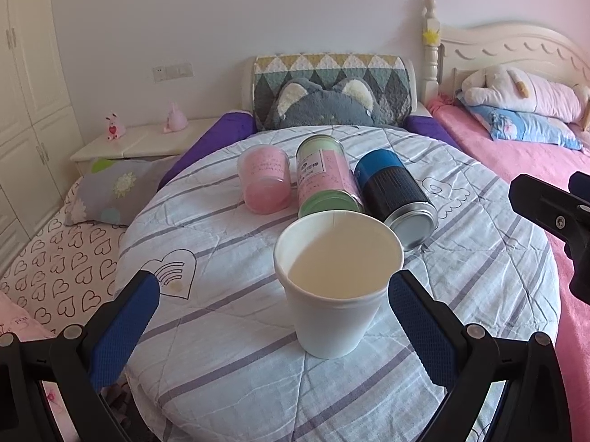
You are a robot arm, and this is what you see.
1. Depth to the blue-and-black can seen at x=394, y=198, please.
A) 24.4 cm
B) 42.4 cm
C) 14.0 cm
A
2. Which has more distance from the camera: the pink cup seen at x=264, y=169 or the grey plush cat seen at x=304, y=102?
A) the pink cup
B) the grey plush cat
B
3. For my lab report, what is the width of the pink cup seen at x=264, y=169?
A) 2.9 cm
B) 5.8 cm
B
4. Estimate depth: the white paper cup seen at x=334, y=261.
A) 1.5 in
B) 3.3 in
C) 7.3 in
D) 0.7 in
C
